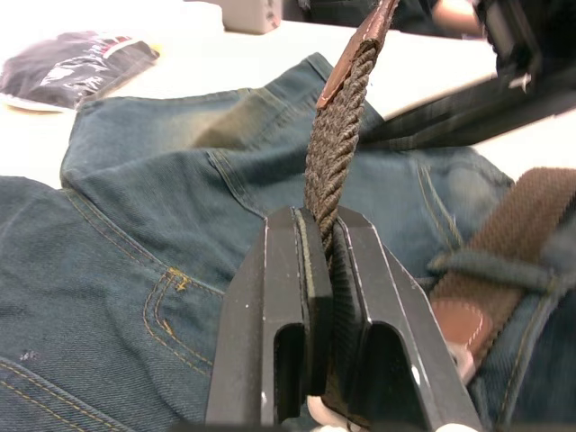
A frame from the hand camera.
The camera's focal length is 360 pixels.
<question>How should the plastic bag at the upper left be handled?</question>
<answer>Grip it gently to avoid tearing the plastic.</answer>
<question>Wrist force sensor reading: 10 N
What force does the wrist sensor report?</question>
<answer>10 N</answer>
<question>In terms of distance to the camera, which is greater: the point at (427,340) or the spot at pixel (335,153)?</question>
<answer>Farther: the spot at pixel (335,153)</answer>
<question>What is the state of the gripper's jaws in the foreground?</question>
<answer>The jaws are closed around a brown braided strap.</answer>
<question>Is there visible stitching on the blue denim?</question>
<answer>Yes, there is.</answer>
<question>Measure the spot at pixel (335,153) to the point at (364,77), straight line. (in mm)</question>
<answer>Looks like 20 mm.</answer>
